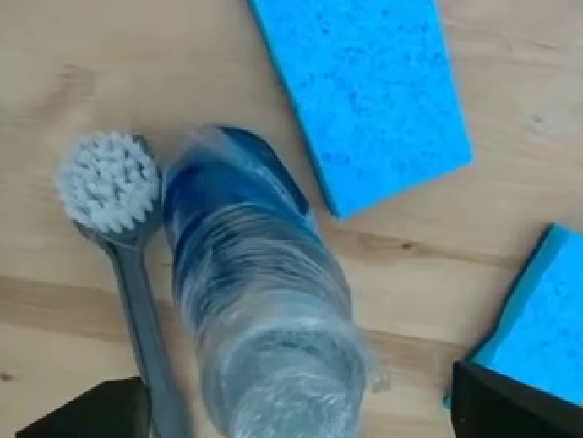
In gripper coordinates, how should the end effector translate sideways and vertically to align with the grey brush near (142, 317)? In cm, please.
left 5.6 centimeters, down 4.0 centimeters

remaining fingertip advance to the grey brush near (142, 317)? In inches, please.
approximately 5.1 inches

